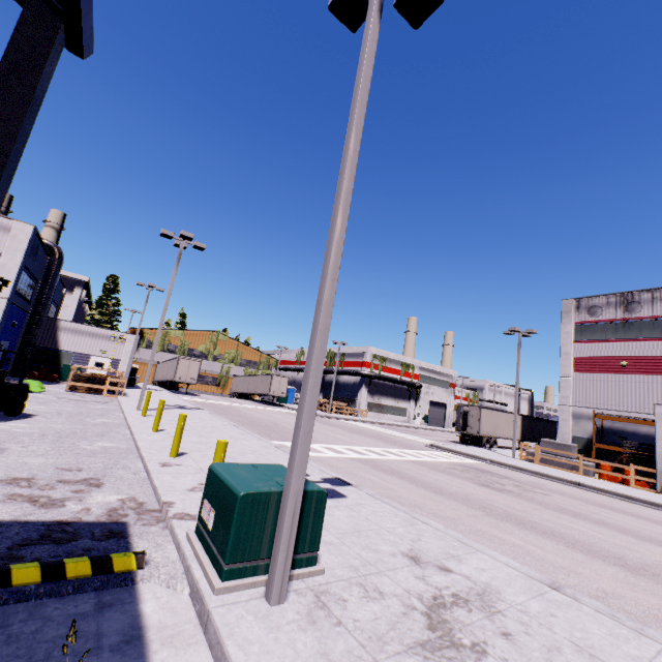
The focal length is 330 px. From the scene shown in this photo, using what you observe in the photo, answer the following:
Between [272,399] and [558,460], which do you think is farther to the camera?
[272,399]

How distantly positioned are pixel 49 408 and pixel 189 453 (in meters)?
9.45

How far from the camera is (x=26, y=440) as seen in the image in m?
9.10

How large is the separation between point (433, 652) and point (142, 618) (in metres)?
3.07

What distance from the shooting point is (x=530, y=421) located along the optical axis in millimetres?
36656

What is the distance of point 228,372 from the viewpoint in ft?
185

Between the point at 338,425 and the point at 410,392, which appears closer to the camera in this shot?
the point at 338,425

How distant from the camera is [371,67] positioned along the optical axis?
16.9 feet

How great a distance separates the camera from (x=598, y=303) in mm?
29688

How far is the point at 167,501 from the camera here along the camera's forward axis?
6.12 meters

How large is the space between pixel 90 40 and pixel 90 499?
6830mm

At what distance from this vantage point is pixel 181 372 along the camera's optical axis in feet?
126

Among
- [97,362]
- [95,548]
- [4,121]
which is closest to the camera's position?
[4,121]

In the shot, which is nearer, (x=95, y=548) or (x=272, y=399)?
(x=95, y=548)

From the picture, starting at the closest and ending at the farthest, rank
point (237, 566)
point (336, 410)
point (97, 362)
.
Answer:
point (237, 566) < point (97, 362) < point (336, 410)

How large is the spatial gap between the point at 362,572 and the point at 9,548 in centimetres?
459

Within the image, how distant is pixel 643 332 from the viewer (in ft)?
87.9

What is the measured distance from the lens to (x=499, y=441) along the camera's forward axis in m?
51.1

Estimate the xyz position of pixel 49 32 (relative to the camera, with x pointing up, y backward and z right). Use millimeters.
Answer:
(2629, -2916, -2483)

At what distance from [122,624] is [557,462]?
1054 inches

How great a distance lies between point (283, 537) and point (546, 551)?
705cm

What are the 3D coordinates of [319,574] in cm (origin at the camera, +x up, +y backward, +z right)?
(-328, -445, -16)

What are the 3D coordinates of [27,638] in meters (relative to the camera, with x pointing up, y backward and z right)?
(-2.83, -3.04, -2.79)
